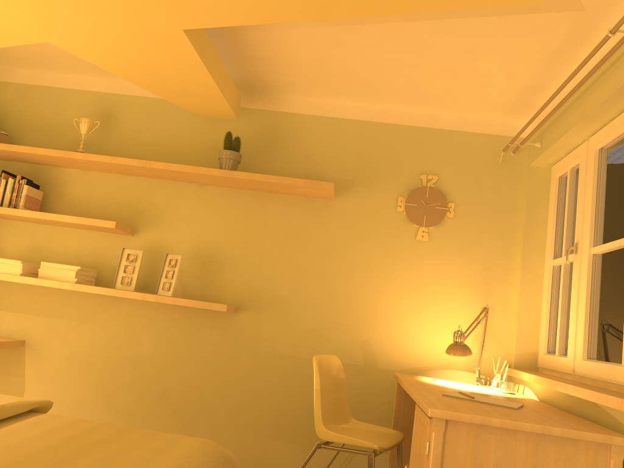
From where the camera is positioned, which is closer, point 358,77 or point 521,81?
point 521,81

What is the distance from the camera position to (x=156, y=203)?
3.58 metres

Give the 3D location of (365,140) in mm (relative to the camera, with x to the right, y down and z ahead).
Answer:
(352, -617, 3565)

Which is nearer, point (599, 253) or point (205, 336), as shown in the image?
point (599, 253)

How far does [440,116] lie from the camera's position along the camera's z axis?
3.56m

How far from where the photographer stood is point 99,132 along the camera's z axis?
369 centimetres

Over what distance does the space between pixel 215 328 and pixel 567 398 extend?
2.03m

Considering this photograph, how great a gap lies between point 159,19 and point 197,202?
141cm

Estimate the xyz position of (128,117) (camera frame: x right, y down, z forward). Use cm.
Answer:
(-126, -80, 369)

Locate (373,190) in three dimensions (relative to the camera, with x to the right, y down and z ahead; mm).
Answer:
(397, -283, 3505)

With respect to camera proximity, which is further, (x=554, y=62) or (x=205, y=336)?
(x=205, y=336)

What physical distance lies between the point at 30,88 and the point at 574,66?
346 centimetres

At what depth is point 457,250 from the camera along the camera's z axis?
134 inches

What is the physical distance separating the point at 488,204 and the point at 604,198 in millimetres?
857

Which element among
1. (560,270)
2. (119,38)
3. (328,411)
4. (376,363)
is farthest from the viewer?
(376,363)

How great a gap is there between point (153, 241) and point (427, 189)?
1.81m

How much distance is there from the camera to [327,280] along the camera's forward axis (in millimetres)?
3427

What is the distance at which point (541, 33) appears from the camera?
250cm

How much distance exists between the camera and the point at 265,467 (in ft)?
10.7

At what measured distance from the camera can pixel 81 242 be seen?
11.7 feet

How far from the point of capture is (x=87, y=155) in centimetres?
335

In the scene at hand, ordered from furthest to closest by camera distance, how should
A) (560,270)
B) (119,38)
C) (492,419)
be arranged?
(560,270) > (119,38) > (492,419)

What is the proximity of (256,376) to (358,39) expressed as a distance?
205cm
